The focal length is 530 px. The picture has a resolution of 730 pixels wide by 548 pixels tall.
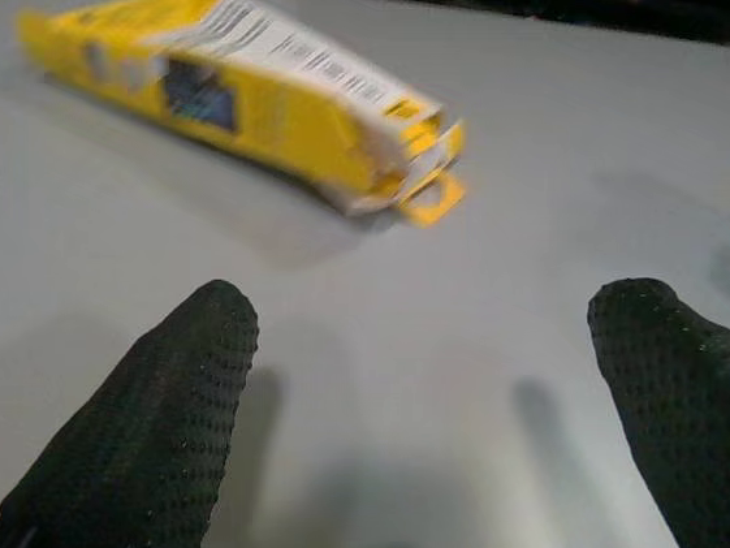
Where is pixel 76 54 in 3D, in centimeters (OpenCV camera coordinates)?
(-12.8, -9.8, 23.3)

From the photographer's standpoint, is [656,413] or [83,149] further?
[83,149]

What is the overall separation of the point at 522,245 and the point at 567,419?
0.278 feet

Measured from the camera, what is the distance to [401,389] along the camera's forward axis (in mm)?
140

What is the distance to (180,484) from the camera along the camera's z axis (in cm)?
6.7

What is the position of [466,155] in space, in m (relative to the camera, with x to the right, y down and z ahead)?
(0.052, -0.061, 0.267)

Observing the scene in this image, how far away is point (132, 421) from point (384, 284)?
11.7cm

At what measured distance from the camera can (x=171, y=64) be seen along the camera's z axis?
0.211m

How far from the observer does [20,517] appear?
56 millimetres

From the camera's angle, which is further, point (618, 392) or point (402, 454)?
point (402, 454)

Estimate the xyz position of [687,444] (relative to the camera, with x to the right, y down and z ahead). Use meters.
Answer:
(0.044, 0.023, 0.070)

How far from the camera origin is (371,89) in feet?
0.831

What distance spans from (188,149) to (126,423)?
0.183 metres

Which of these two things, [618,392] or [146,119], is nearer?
[618,392]

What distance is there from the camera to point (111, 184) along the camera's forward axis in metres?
0.195

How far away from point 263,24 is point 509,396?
23.2 cm

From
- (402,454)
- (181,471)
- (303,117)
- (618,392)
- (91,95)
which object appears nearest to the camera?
(181,471)

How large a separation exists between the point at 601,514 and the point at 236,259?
0.126 meters

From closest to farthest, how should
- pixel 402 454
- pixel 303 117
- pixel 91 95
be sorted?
pixel 402 454, pixel 303 117, pixel 91 95

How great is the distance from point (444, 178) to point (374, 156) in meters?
0.059

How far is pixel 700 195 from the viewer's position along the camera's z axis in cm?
27.2

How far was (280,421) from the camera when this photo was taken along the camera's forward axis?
0.127 m

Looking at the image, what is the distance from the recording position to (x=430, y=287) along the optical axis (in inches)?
6.96
